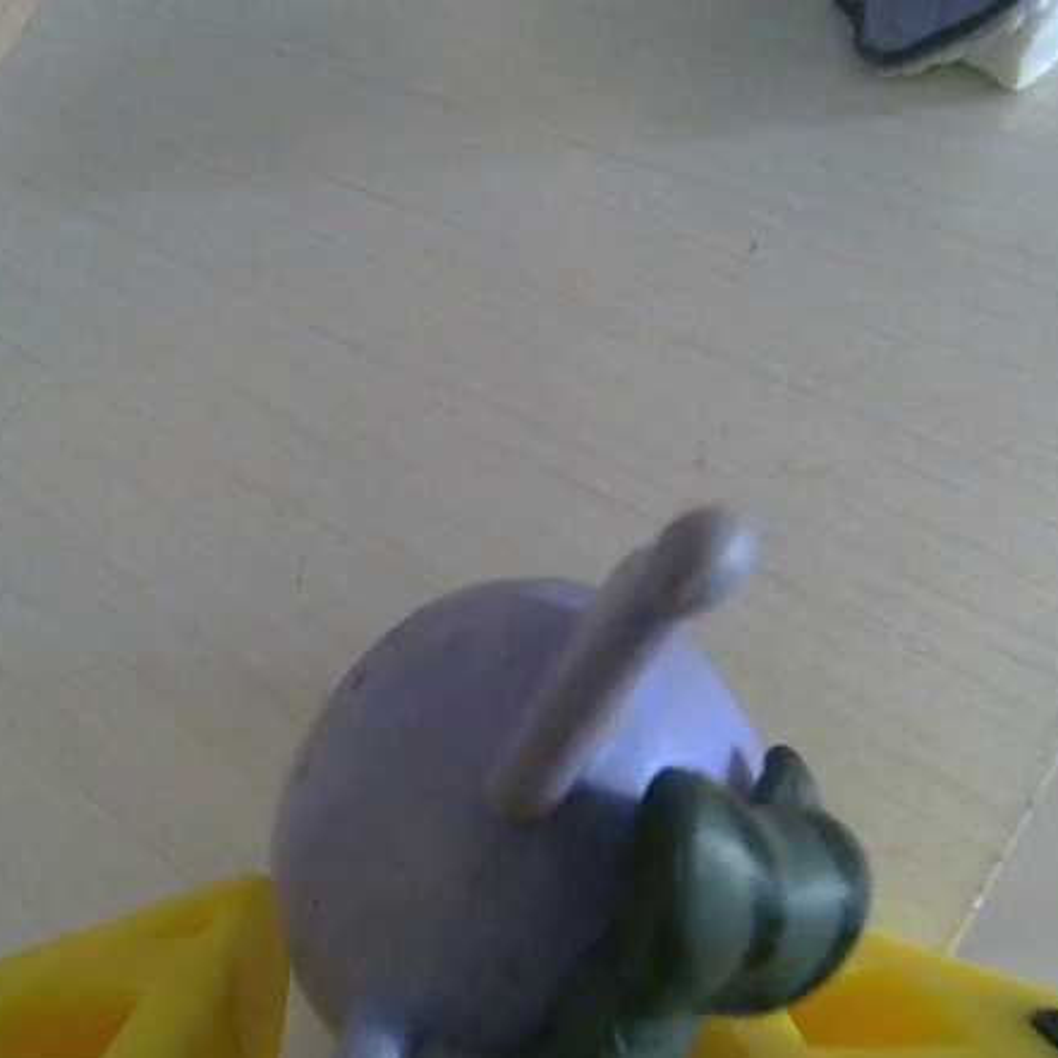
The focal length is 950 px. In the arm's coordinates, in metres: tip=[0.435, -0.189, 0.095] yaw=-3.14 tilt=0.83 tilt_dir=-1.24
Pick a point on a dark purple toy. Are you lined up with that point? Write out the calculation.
Dark purple toy: pixel (472, 776)
Where the gripper would land if it went straight down: (459, 923)
Error right in the picture ≈ 0.011 m
Error up in the picture ≈ 0.011 m
Picture right, in the arm's axes = (cos(yaw), sin(yaw)) = (cos(-3.14), sin(-3.14)) = (-1.000, -0.002)
Picture up, in the arm's axes = (-sin(yaw), cos(yaw)) = (0.002, -1.000)
Move = error right × picture right + error up × picture up = 0.011 × (-1.000, -0.002) + 0.011 × (0.002, -1.000) = (-0.011, -0.011) m
New position = tip + move = (0.435, -0.189) + (-0.011, -0.011) = (0.424, -0.200) m
Length of the move = √((-0.011)² + (-0.011)²) = 0.016 m
Lined up (within 0.02 m)? 0.016 < 0.02, so yes
